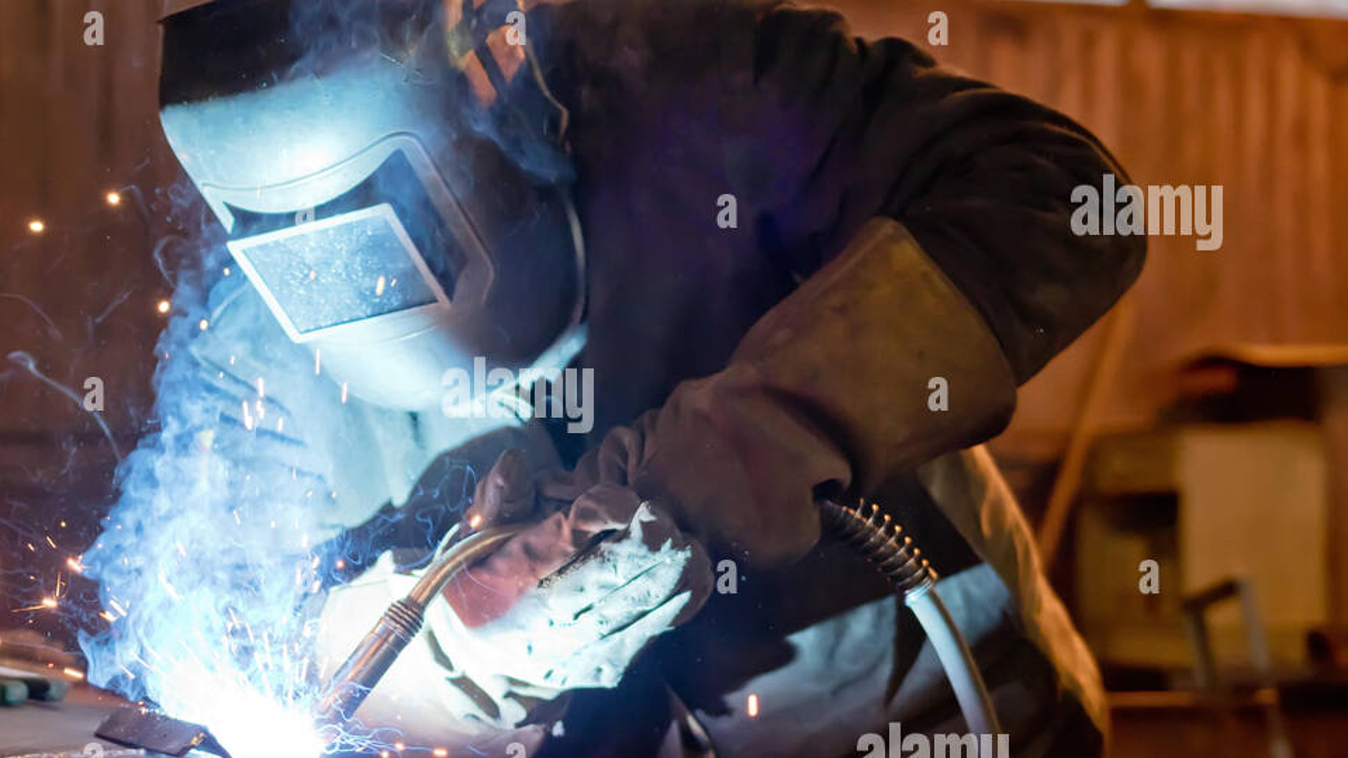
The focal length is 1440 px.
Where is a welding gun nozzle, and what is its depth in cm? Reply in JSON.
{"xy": [401, 626], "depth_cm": 92.6}
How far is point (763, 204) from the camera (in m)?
1.139
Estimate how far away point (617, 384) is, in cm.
113.9
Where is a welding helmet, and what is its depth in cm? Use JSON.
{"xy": [384, 168], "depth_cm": 93.6}
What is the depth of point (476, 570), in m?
0.947
